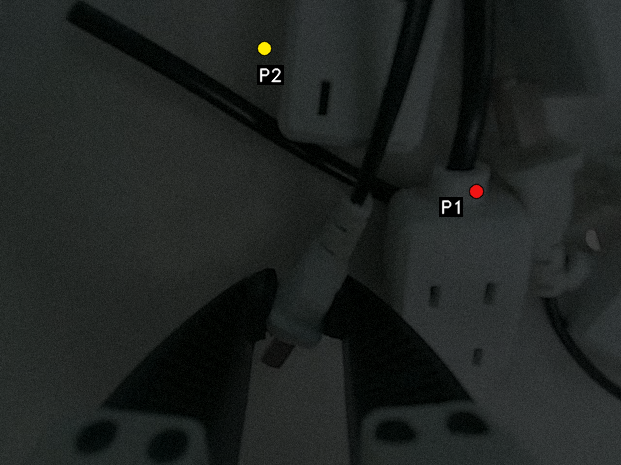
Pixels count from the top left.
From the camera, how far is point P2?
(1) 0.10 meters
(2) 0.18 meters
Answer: 1
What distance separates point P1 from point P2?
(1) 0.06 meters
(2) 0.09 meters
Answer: 1
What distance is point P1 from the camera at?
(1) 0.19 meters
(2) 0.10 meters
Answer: 2
